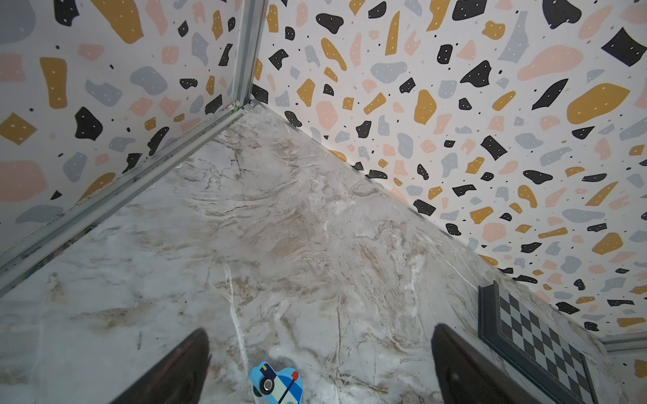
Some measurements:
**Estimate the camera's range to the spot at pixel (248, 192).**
39.3 cm

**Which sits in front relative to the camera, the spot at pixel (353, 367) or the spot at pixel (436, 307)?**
the spot at pixel (353, 367)

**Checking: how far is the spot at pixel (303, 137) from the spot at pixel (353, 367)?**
43.1 cm

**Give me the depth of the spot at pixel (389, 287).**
41.6 cm

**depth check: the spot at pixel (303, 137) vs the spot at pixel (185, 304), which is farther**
the spot at pixel (303, 137)

